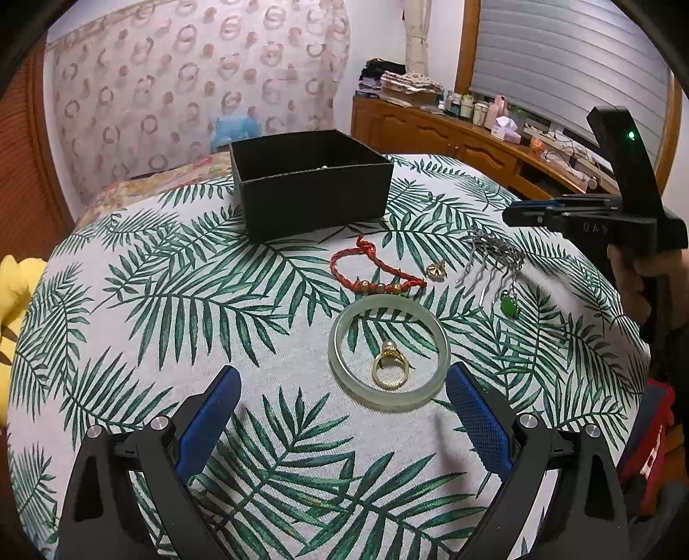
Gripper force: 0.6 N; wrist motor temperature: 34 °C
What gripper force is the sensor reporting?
0.6 N
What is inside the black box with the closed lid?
The black box doesn't have a closed lid; it is open at the top.
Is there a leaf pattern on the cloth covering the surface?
Yes, green leaves.
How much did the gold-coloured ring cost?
The photo can't tell us what the ring cost.
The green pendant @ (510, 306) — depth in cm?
17.4 cm
